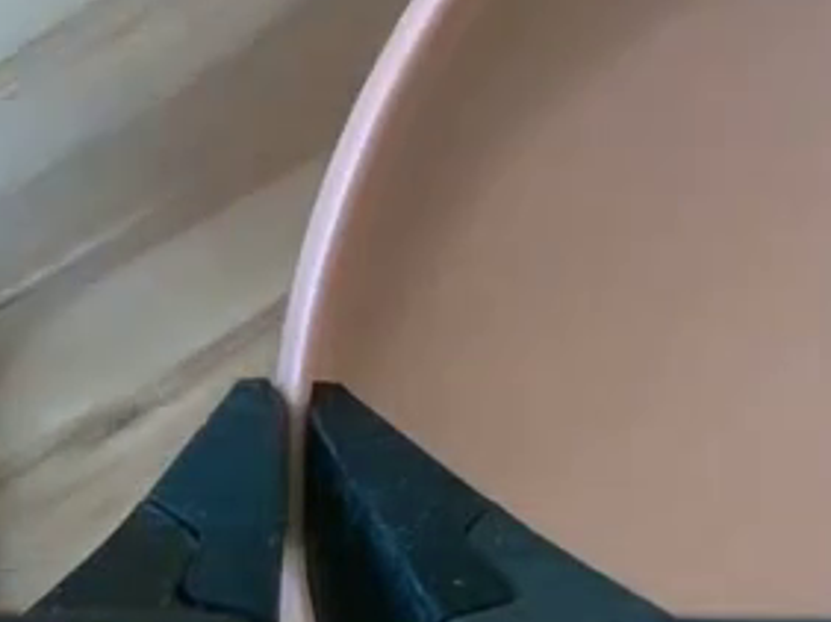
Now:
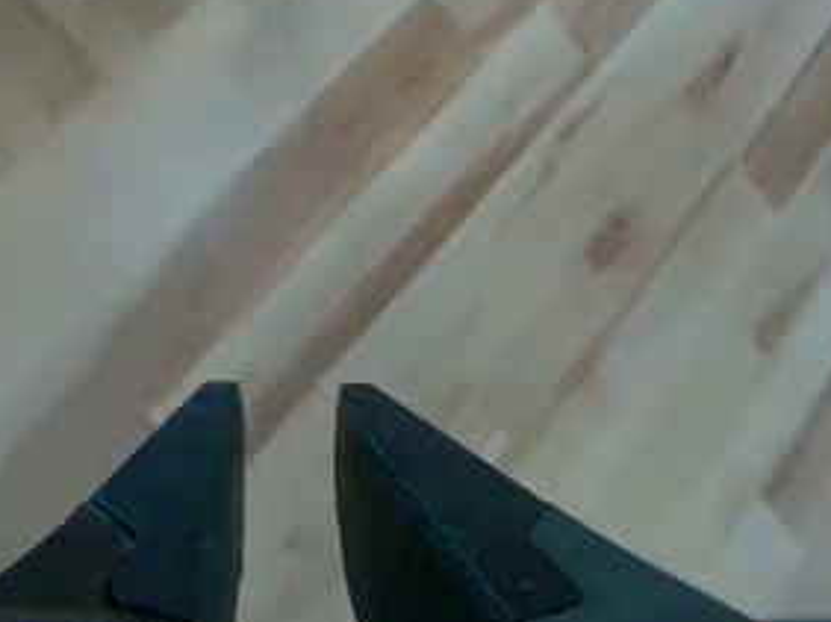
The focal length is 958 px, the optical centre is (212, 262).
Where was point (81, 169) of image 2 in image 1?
out of view
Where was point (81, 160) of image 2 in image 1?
out of view
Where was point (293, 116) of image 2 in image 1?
out of view
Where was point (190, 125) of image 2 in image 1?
out of view
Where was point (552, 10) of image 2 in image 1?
out of view
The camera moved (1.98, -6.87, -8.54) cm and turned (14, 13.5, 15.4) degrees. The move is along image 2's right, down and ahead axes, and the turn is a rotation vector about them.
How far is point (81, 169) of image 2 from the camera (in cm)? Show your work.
Same point in image 1: out of view, so can't triangulate
Depth ≈ 37.7 cm
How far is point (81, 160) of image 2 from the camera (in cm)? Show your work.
Same point in image 1: out of view, so can't triangulate
Depth ≈ 37.7 cm
